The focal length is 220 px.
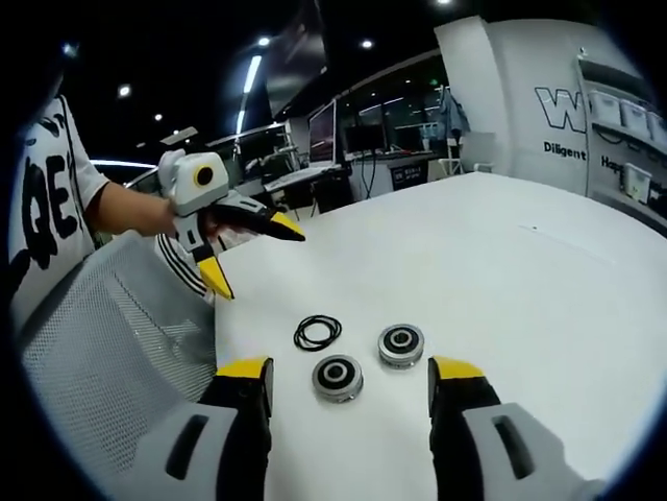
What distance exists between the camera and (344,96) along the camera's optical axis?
3.917 meters

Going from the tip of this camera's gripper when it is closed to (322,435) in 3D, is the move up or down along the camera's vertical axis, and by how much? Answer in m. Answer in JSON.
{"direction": "down", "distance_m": 0.075}

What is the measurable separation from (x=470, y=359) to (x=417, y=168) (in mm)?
2285

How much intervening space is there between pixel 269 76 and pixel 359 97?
12.684 feet

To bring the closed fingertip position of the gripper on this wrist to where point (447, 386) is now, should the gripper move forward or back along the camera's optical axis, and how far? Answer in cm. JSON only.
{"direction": "back", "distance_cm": 5.6}

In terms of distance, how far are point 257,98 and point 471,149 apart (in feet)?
12.005

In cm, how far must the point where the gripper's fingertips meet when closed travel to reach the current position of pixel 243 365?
6.4

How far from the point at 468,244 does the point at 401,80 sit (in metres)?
3.994

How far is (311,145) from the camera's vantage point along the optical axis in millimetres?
906

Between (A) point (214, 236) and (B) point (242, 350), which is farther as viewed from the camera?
(A) point (214, 236)

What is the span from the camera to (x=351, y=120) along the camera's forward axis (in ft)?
13.312

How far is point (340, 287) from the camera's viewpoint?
30.0cm

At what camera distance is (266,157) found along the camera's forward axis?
11.048 feet

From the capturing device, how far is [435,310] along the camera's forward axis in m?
0.225

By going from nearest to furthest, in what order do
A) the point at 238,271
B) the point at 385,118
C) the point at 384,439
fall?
the point at 384,439, the point at 238,271, the point at 385,118

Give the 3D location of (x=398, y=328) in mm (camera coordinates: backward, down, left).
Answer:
(-192, 66, -52)

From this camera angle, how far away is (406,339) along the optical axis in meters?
0.178

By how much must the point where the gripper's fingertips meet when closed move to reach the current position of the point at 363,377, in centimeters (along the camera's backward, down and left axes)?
(-4.4, 4.2, -1.4)

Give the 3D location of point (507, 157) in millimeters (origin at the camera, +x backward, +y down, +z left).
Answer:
(-1563, -980, -1626)

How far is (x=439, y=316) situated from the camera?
8.48 inches

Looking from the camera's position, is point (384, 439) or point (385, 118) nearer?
point (384, 439)

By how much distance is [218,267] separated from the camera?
0.193 m

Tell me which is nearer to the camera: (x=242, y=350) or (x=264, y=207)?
(x=242, y=350)

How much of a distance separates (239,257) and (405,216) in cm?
40.3

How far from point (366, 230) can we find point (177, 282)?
37.5 centimetres

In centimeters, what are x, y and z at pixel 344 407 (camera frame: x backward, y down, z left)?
(-14.8, 12.1, -0.2)

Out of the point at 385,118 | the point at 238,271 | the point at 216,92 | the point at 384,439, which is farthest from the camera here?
the point at 385,118
